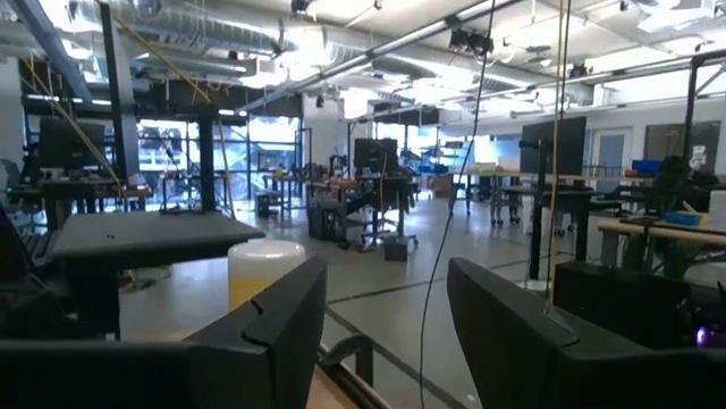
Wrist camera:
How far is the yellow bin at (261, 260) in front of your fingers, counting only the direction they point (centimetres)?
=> The yellow bin at (261, 260) is 33 cm ahead.
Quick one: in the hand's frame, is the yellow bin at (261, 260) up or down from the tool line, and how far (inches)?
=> You'd move 7 in down.
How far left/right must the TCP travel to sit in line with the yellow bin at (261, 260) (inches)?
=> That's 6 in left.
